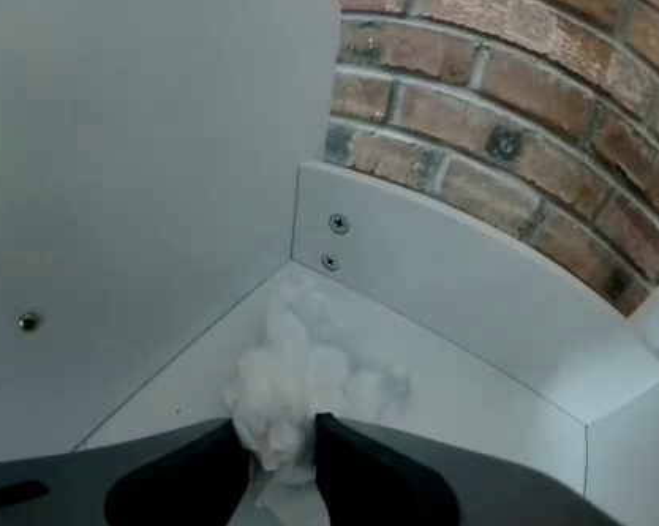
**What is the distance between the camera and the point at 419,326? Roughly is fine.**
7 inches

**I'm trying to figure out if the point at 337,150 or the point at 353,98 is closer to the camera. Which?**
The point at 353,98

**Tell me the distance from the viewpoint to the point at 444,353. Roughly is fine.**
6 inches

**Camera distance of the point at 282,158? Roughly is fine.**
5 inches

**Now find how far the point at 419,326 is from the point at 353,98. Roughly is fine.**
10 inches

